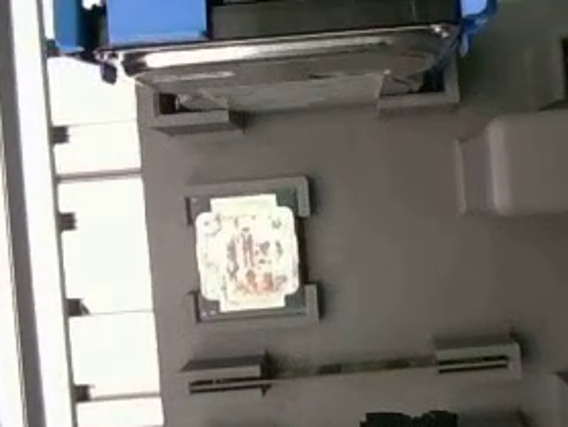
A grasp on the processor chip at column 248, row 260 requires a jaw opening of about 4 centimetres.
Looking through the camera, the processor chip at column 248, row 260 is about 35 centimetres away.
